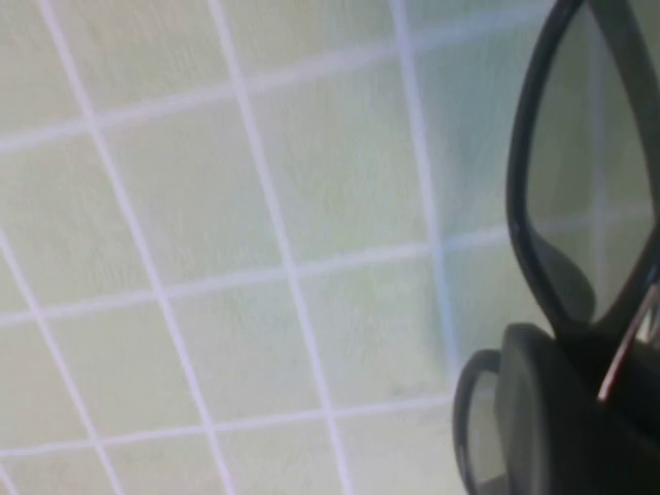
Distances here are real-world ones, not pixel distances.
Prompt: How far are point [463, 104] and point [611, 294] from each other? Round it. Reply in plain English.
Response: I get 6 centimeters.

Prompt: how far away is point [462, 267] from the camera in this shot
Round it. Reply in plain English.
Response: Close to 17 centimeters.

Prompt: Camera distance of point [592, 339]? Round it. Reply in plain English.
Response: Roughly 11 centimeters.

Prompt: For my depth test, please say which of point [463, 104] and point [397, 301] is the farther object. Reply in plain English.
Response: Point [397, 301] is the farther one.

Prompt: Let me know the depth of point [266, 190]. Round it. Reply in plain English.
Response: Close to 16 centimeters.

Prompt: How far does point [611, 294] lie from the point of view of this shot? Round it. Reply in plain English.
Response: It's roughly 17 centimeters from the lens.

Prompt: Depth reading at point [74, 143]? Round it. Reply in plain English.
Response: 17 centimeters from the camera.

